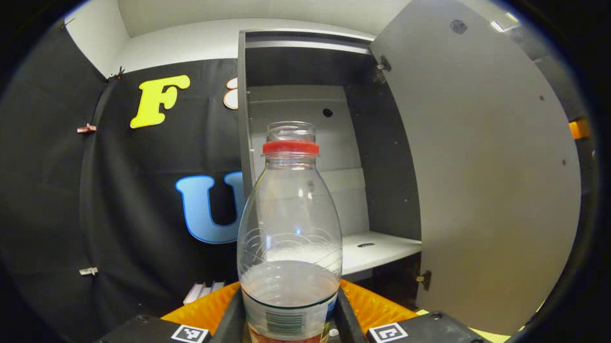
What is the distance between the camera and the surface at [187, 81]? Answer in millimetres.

780mm.

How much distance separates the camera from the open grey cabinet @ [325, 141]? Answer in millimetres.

673mm.

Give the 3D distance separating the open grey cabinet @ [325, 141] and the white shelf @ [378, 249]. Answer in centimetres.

41.7cm.

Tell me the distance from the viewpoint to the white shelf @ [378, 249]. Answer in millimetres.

419mm.

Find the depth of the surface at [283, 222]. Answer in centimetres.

9.5cm.

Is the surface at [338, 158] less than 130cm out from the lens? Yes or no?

Yes.

